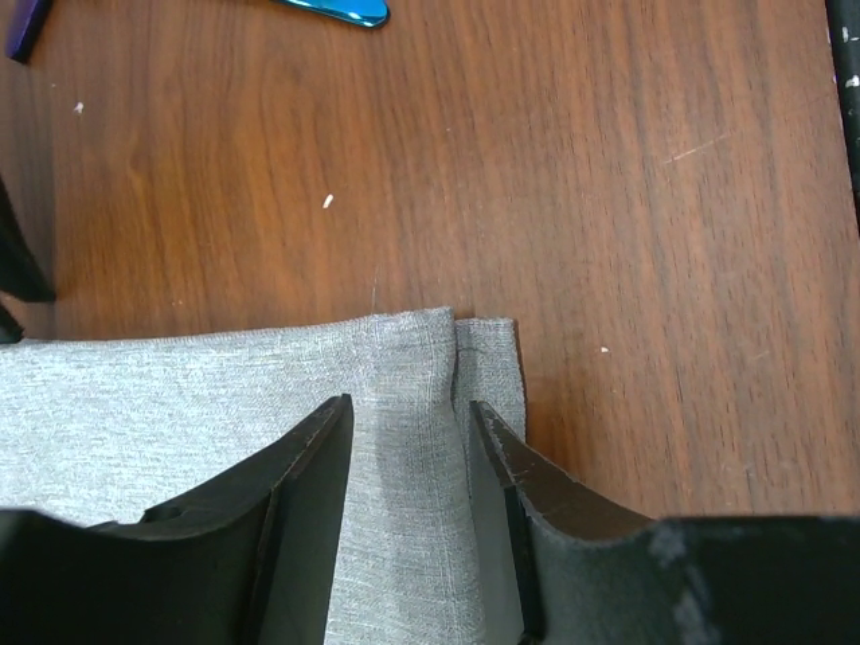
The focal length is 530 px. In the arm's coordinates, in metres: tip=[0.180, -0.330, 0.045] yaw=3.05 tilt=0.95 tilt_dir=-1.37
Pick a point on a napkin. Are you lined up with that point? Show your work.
Napkin: at (202, 390)
Going straight down, the gripper lands at: (426, 409)
Offset right in the picture ≈ -0.082 m
Offset up in the picture ≈ 0.004 m
Picture right, in the arm's axes = (cos(yaw), sin(yaw)) = (cos(3.05), sin(3.05)) = (-0.996, 0.091)
Picture up, in the arm's axes = (-sin(yaw), cos(yaw)) = (-0.091, -0.996)
Move = offset right · picture right + offset up · picture up = -0.082 · (-0.996, 0.091) + 0.004 · (-0.091, -0.996) = (0.081, -0.011) m
New position = tip + move = (0.180, -0.330) + (0.081, -0.011) = (0.261, -0.341) m
Length of the move = √(0.081² + (-0.011)²) = 0.082 m
Lined up (within 0.02 m)? 0.082 ≥ 0.02, so no
